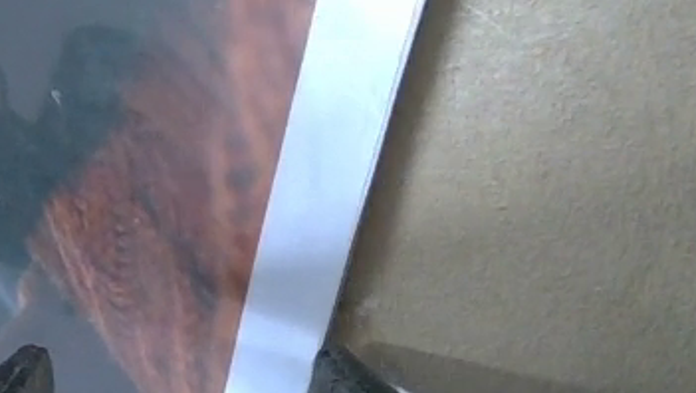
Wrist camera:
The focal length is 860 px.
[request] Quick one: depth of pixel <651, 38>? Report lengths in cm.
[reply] Approximately 11.9 centimeters
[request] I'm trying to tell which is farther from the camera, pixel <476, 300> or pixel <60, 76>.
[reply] Pixel <60, 76>
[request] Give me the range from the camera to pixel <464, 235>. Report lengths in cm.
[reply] Approximately 13.7 centimeters
